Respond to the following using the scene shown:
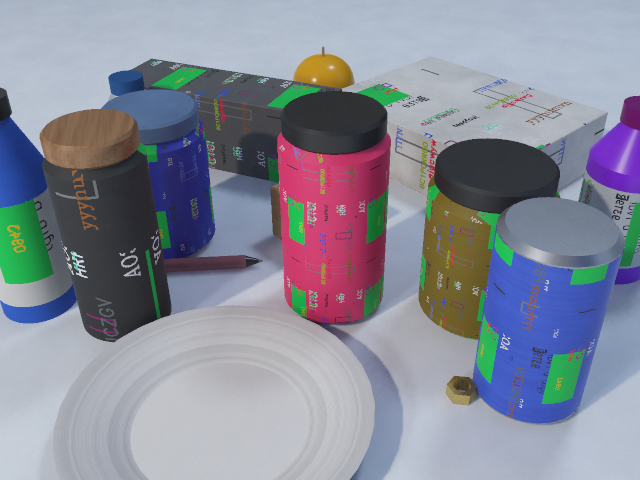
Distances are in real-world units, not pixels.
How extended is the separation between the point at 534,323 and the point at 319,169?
151 mm

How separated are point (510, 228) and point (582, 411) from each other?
0.136 m

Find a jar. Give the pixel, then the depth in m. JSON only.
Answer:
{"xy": [106, 220], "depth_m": 0.420}

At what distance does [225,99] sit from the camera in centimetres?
64.0

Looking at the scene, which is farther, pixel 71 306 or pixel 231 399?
pixel 71 306

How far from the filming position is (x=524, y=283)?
365 millimetres

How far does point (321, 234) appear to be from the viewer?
44.6cm

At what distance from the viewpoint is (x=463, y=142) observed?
46.9cm

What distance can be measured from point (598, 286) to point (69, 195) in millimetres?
297

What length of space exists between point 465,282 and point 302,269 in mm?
107

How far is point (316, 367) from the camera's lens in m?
0.442

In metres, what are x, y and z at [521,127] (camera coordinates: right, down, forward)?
(0.179, -0.100, 0.624)

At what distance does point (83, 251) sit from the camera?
43.2 centimetres

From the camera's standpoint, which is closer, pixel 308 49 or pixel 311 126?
pixel 311 126

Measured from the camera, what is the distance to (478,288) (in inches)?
17.66

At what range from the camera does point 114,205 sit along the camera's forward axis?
16.40 inches

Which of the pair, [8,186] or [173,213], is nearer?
[8,186]

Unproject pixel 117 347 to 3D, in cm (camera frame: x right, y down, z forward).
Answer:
(-12.9, 6.9, 44.9)
